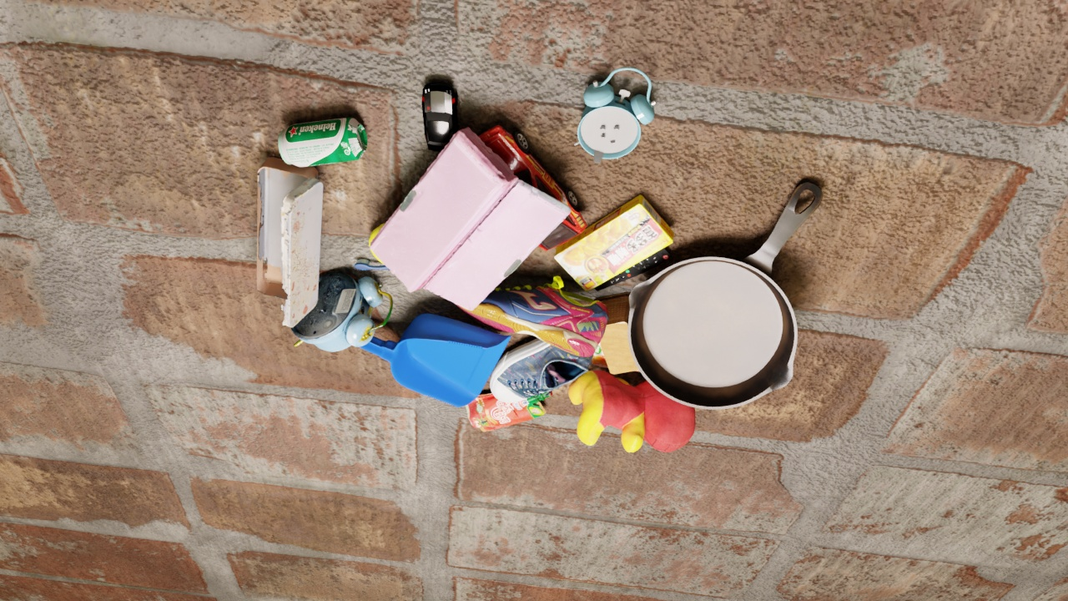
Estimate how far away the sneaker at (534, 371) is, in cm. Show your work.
Opposite edges: (496, 398), (590, 356)
Actual span across the line of sight: about 16.1 cm
Apparent span = sqrt((590 - 496)^2 + (398 - 356)^2) = 103 px
Focal length: about 770 px
Distance = focal length * actual span / apparent span = 770 * 16.1 / 103 = 120.4 cm
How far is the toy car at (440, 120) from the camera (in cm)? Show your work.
Opposite edges: (439, 80), (439, 151)
Actual span across the line of sight: about 8.6 cm
Apparent span = 151 - 80 = 71 px
Distance = focal length * actual span / apparent span = 770 * 8.6 / 71 = 93.3 cm
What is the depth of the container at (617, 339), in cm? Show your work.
Opposite edges: (610, 296), (621, 374)
Actual span across the line of sight: about 11.8 cm
Apparent span = sqrt((621 - 610)^2 + (374 - 296)^2) = 79 px
Distance = focal length * actual span / apparent span = 770 * 11.8 / 79 = 115.0 cm
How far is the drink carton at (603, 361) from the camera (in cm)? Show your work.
Opposite edges: (593, 355), (636, 371)
Actual span across the line of sight: about 7.4 cm
Apparent span = sqrt((636 - 593)^2 + (371 - 355)^2) = 46 px
Distance = focal length * actual span / apparent span = 770 * 7.4 / 46 = 123.9 cm
